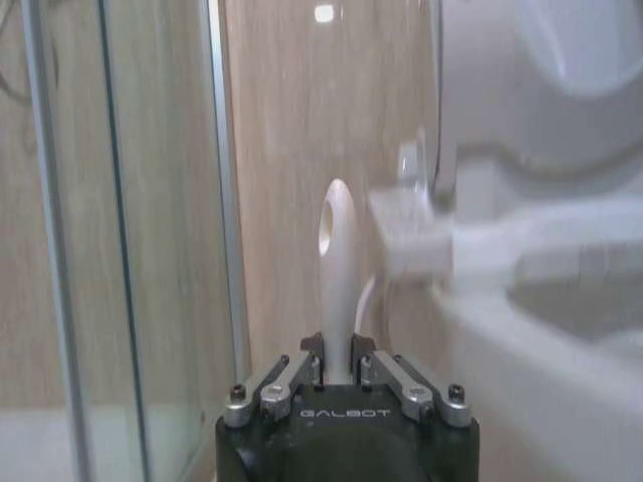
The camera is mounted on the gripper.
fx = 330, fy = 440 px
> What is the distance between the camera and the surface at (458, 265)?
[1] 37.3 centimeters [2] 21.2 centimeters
1
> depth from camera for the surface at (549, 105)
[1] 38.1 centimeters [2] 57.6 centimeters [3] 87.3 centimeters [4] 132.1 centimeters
1
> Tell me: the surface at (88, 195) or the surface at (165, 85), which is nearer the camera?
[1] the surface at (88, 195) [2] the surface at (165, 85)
1
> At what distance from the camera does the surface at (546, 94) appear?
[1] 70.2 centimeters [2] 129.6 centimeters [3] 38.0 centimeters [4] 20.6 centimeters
3
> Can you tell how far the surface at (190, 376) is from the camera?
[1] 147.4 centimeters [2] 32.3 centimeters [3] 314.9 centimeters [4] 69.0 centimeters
4
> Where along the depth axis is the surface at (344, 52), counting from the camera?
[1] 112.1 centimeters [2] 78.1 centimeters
2
